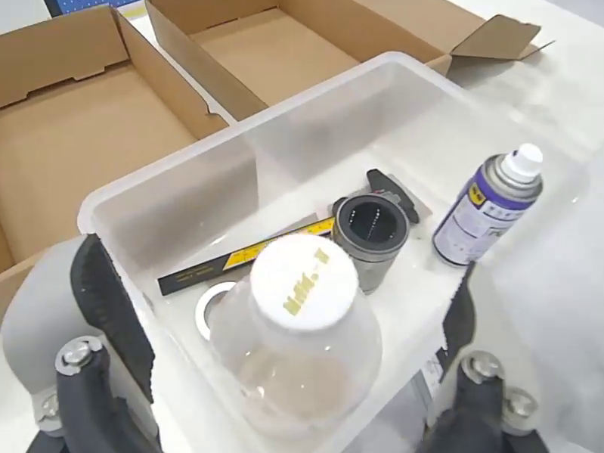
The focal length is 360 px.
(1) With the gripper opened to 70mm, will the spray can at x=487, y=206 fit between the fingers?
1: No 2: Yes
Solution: 2: Yes
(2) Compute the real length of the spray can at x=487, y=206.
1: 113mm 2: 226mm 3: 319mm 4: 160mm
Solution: 1: 113mm
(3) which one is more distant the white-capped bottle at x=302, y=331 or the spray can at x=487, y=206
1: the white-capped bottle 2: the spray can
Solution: 2: the spray can
